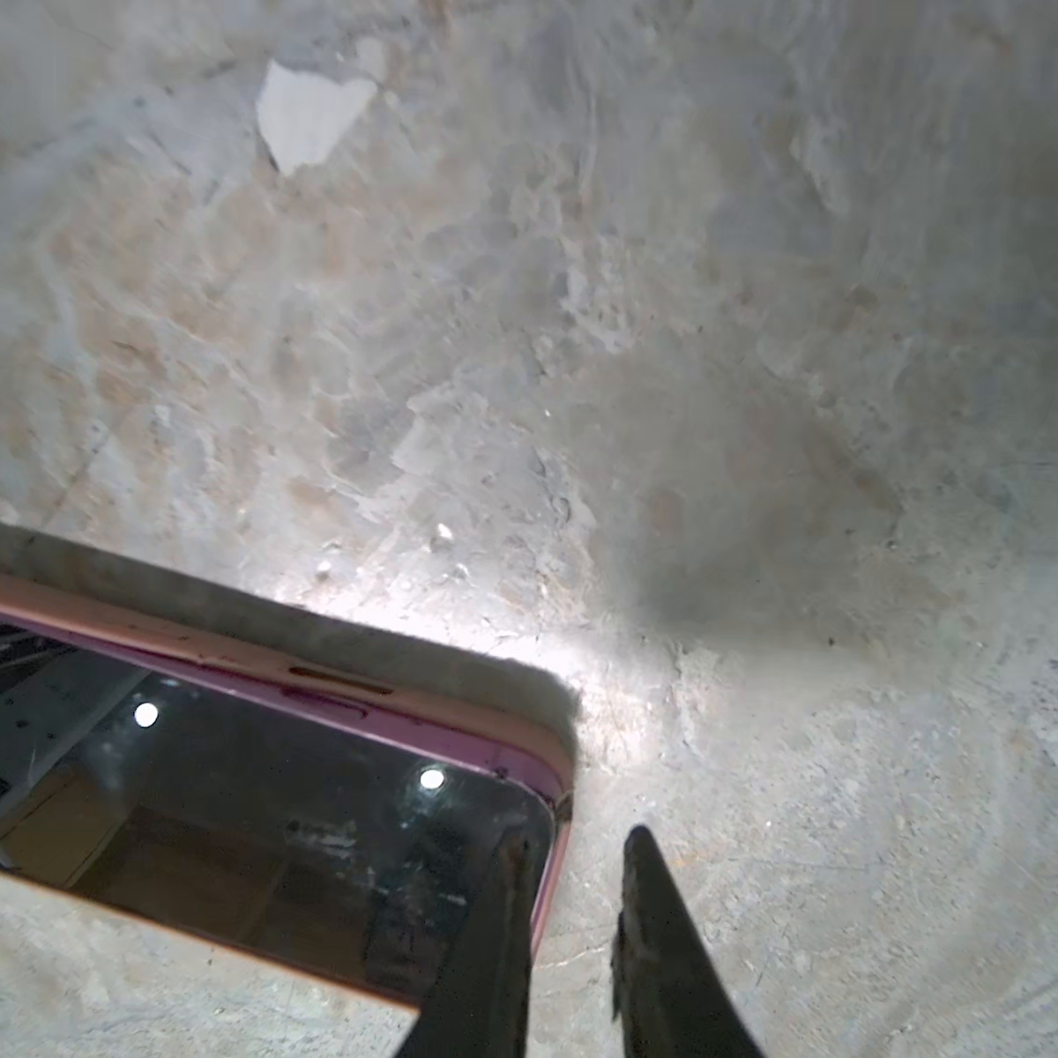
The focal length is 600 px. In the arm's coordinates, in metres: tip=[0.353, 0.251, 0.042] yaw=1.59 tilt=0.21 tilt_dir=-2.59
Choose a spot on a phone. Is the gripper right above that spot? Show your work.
Phone: at (275, 802)
Spot straight below the gripper: (583, 721)
Gap right in the picture: about -0.069 m
Gap up in the picture: about -0.020 m
Picture right, in the arm's axes = (cos(yaw), sin(yaw)) = (cos(1.59), sin(1.59)) = (-0.019, 1.000)
Picture up, in the arm's axes = (-sin(yaw), cos(yaw)) = (-1.000, -0.019)
Move = gap right * picture right + gap up * picture up = -0.069 * (-0.019, 1.000) + (-0.020) * (-1.000, -0.019) = (0.021, -0.069) m
Target = tip + move = (0.353, 0.251) + (0.021, -0.069) = (0.374, 0.182) m
Distance to move = sqrt(0.021^2 + (-0.069)^2) = 0.072 m
Lined up (within 0.02 m)? 0.072 >= 0.02, so no
